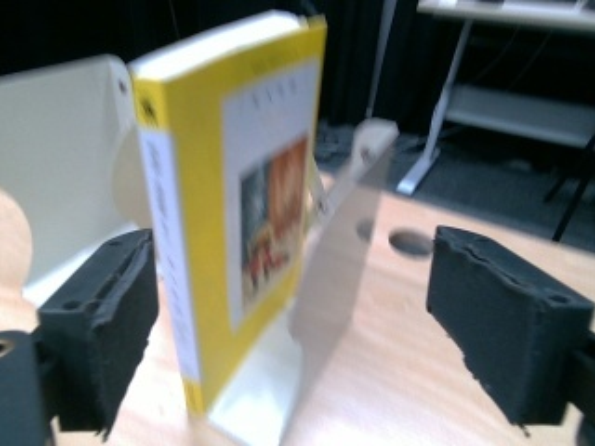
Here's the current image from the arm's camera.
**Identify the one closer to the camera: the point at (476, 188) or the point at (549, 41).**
The point at (549, 41).

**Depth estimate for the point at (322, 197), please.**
12.1 in.

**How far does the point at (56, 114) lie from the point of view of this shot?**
12.3 in.

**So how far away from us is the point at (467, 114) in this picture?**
73.1 in.

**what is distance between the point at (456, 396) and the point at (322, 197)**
6.8 in.

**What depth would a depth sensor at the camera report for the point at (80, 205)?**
14.1 in.

